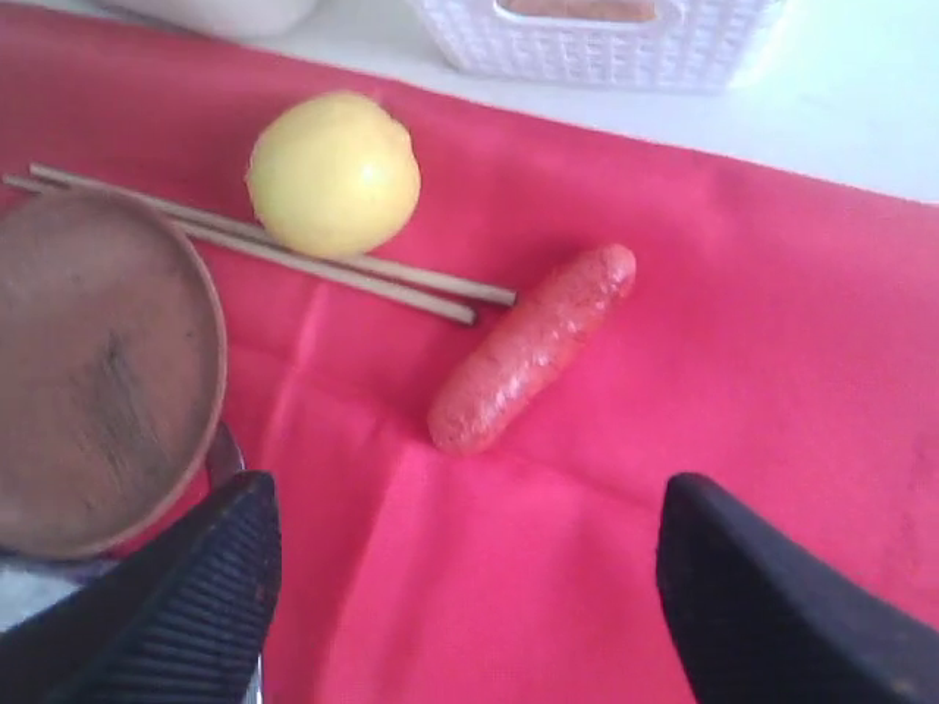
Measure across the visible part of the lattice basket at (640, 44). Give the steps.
True size ≈ 12.0 cm
Edge pixels: (439, 46), (773, 46)
Apparent size = 773 − 439 = 334 px
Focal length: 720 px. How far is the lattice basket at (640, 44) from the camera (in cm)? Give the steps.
Distance from the camera = focal length × true size / apparent size = 720 × 12.0 / 334 = 25.9 cm
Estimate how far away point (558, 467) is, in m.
0.266
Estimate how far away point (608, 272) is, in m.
0.249
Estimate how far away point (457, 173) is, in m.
0.289
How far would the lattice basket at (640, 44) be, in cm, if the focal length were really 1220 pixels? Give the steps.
Distance from the camera = focal length × true size / apparent size = 1220 × 12.0 / 334 = 43.8 cm
